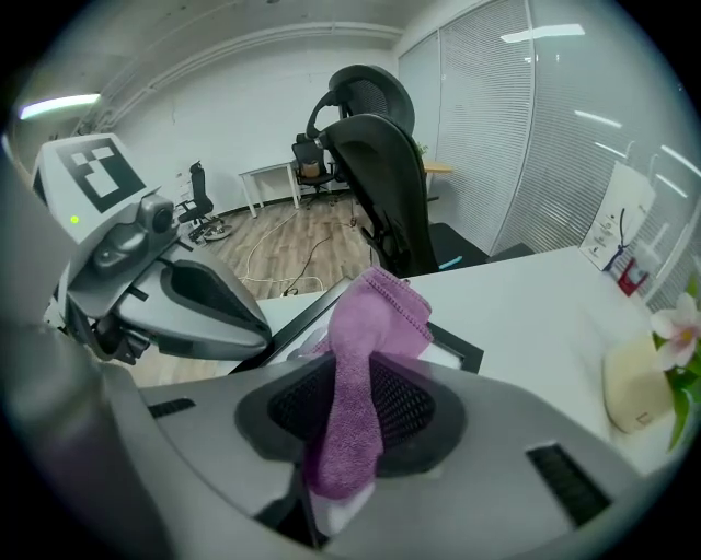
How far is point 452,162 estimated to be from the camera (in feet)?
4.775

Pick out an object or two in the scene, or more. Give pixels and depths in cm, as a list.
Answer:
- cloth (372, 327): 11.9 cm

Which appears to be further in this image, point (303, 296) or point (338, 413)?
point (303, 296)

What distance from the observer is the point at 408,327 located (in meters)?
0.122

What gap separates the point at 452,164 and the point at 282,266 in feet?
6.968

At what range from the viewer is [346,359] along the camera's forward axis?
10.8 cm

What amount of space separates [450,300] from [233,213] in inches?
150.12

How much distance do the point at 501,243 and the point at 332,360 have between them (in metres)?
1.735

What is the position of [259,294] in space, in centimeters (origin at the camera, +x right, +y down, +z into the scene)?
(-79.0, 15.8, 127.0)

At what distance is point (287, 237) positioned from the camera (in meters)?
1.911

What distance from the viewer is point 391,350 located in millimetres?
120

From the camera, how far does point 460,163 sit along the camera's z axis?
1355 millimetres

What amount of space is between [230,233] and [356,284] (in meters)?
2.820

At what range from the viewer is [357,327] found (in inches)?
4.66

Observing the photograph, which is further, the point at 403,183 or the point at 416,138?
the point at 416,138

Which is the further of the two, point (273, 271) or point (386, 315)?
point (273, 271)

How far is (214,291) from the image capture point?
104mm

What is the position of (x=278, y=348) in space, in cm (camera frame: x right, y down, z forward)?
(-6.4, 6.2, 12.8)
